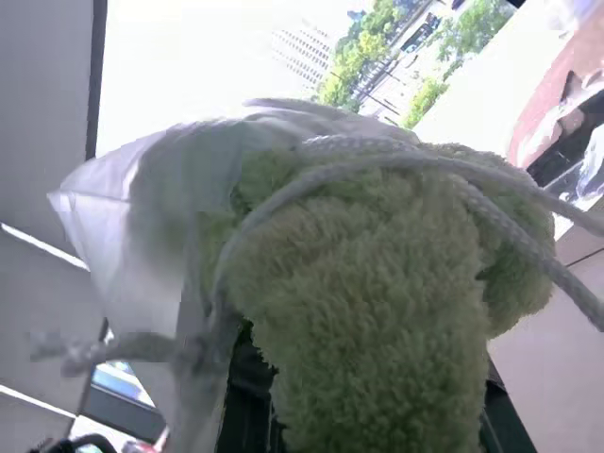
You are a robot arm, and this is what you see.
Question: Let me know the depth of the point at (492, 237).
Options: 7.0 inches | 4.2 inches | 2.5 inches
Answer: 2.5 inches

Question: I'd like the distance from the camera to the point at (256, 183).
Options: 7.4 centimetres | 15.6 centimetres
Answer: 7.4 centimetres

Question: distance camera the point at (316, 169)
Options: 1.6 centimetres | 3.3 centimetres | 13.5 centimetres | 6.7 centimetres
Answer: 6.7 centimetres

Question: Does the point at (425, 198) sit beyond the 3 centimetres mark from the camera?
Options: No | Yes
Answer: Yes

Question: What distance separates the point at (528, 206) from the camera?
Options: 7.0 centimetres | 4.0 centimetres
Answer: 7.0 centimetres

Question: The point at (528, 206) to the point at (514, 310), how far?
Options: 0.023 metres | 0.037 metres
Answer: 0.023 metres

